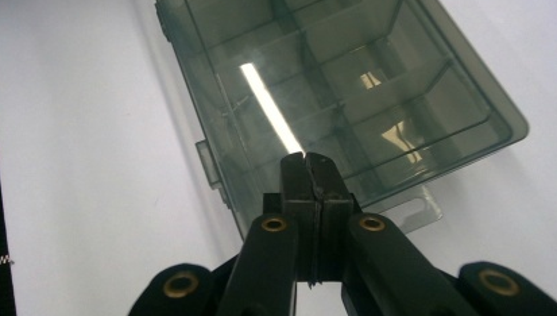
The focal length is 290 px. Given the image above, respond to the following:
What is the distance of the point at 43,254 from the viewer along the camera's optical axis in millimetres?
188

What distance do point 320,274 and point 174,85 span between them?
0.176m

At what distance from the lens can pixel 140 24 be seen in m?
0.226

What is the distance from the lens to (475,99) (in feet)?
0.474

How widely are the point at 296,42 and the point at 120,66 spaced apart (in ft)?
0.454

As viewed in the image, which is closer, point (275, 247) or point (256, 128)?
point (275, 247)

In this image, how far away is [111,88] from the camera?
0.214 metres

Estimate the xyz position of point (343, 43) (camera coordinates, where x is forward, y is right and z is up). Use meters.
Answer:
(0.187, 0.041, 0.073)

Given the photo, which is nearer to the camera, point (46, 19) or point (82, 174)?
point (82, 174)

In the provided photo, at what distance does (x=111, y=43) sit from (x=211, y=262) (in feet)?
0.595

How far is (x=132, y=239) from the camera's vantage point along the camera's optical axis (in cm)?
18.4

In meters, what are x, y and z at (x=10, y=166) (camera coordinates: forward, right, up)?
(0.207, -0.191, -0.006)

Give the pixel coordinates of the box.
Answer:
[344,91]

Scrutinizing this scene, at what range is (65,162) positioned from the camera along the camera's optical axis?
0.666 ft

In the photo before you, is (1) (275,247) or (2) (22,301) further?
(2) (22,301)

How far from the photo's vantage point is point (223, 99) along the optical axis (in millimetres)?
199

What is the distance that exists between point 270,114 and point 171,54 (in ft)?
0.295

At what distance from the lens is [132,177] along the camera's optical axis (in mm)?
195
